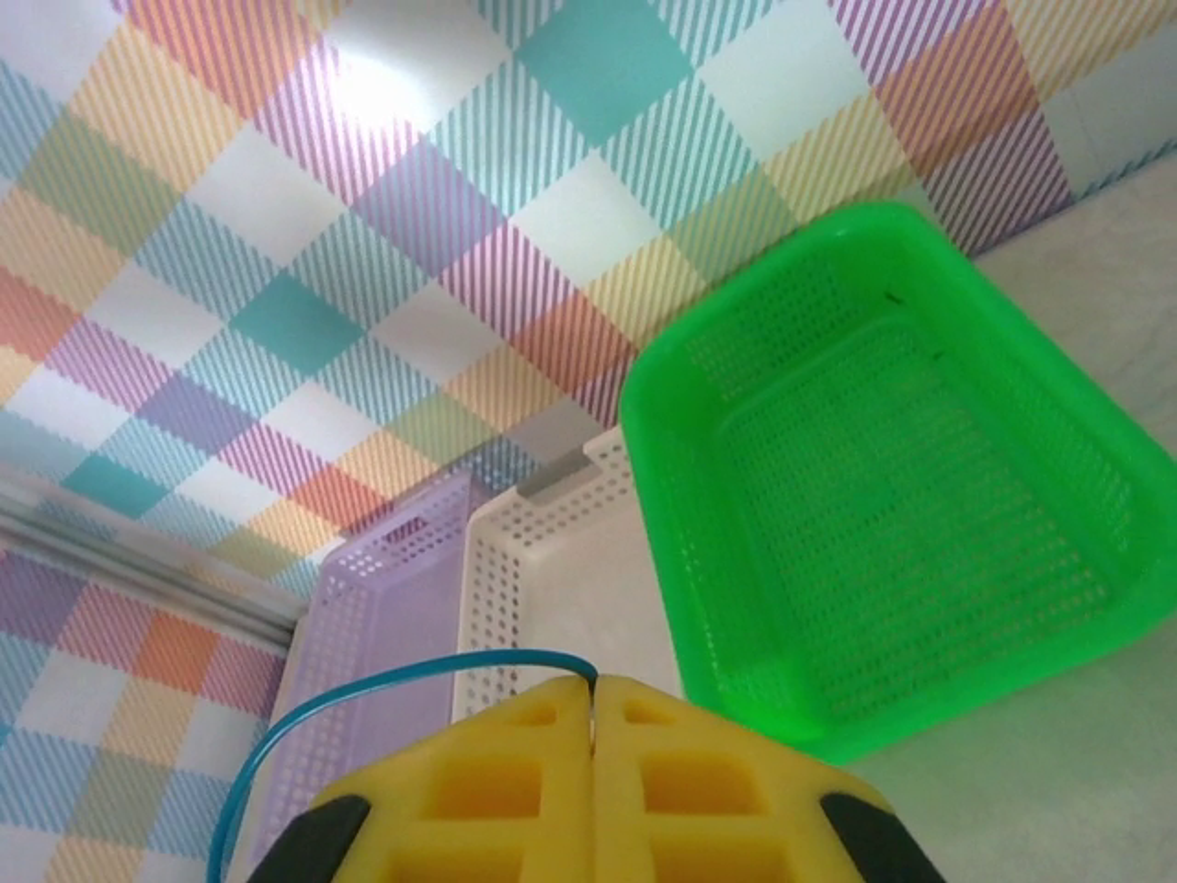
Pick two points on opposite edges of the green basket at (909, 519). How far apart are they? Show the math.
True size ≈ 26.5 cm
Edge pixels: (657, 564), (1091, 382)
Apparent size = sqrt((1091 - 657)^2 + (564 - 382)^2) = 471 px
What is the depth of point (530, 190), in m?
0.550
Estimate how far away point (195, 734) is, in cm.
88.9
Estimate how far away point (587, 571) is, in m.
0.667
